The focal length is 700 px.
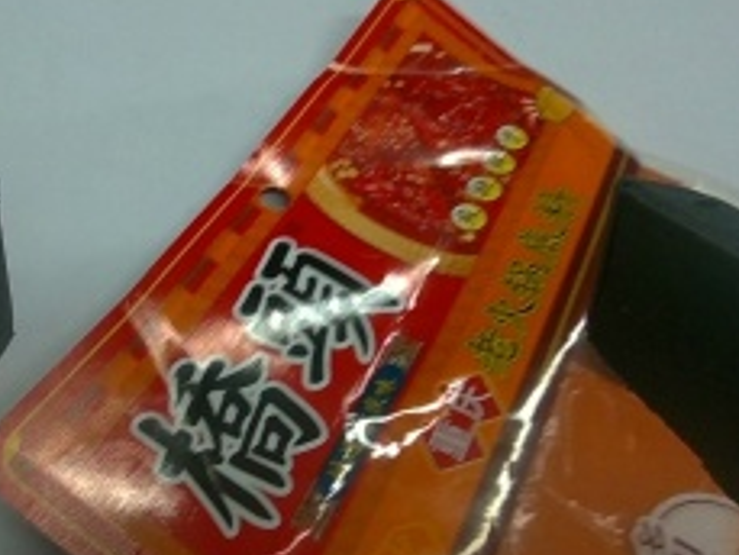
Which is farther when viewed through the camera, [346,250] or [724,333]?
[346,250]

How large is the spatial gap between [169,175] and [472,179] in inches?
3.14

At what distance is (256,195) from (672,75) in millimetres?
165

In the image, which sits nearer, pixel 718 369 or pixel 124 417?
pixel 718 369

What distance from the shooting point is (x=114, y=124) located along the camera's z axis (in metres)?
0.18

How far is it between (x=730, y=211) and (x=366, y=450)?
79 mm

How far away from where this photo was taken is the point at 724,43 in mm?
279

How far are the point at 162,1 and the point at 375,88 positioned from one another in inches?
2.87

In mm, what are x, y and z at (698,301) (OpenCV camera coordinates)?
(36, 3, 86)

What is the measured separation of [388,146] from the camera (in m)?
0.19

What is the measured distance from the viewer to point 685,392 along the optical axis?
89mm

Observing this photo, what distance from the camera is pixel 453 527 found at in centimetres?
13.6

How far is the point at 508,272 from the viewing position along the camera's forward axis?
17.3 cm

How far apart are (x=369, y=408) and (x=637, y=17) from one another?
0.663ft

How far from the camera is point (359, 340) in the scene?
0.514 ft

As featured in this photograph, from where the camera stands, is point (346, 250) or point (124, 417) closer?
point (124, 417)

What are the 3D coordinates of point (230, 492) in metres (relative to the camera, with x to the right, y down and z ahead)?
(-0.026, 0.040, 0.131)

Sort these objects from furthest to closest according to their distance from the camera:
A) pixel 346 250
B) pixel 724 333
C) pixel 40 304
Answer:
pixel 346 250 → pixel 40 304 → pixel 724 333

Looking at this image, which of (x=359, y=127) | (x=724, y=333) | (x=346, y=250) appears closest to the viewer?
(x=724, y=333)

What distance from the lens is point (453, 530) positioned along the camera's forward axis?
136 millimetres

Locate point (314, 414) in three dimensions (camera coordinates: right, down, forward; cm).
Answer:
(-1.2, 2.8, 14.4)

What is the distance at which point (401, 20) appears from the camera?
0.21m

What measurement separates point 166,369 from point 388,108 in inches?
3.94
